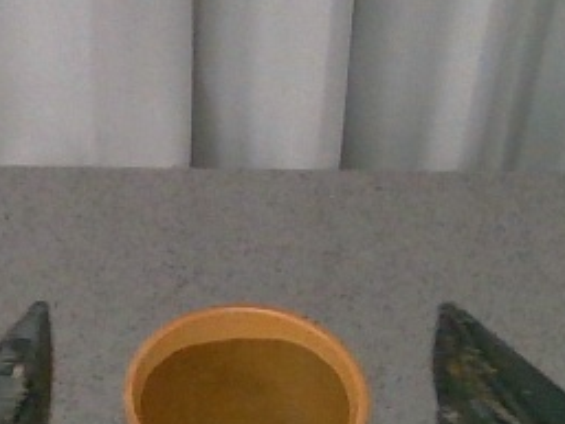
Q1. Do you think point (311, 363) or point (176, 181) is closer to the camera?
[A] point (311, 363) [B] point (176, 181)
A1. [A] point (311, 363)

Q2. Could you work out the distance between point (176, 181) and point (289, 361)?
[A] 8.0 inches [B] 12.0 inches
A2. [B] 12.0 inches

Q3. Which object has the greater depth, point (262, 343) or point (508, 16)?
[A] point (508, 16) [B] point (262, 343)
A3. [A] point (508, 16)

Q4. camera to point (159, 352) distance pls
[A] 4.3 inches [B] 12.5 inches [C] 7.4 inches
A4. [B] 12.5 inches

